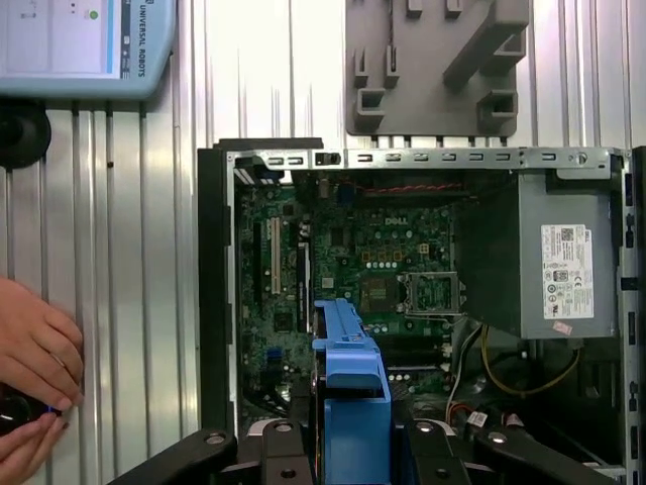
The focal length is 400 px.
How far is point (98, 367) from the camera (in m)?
0.476
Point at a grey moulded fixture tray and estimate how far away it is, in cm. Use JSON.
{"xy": [431, 63], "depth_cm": 48.1}
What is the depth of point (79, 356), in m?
0.459
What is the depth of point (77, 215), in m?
0.477
